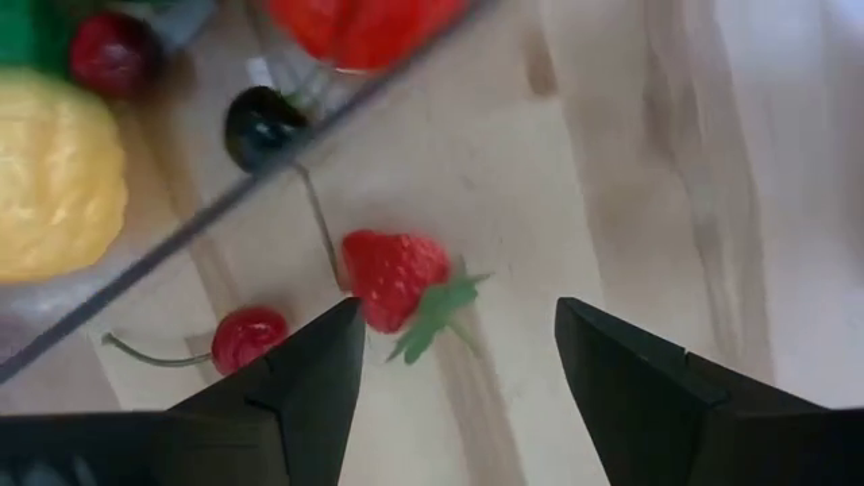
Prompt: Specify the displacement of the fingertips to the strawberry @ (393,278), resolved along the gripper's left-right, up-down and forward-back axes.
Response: Go 2.1 cm to the left, 0.2 cm up and 1.8 cm forward.

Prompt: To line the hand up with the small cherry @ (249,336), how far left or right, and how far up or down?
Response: I'd say 6.6 cm to the left and 1.9 cm down.

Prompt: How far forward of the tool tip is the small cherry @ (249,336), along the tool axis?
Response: 2.0 cm.

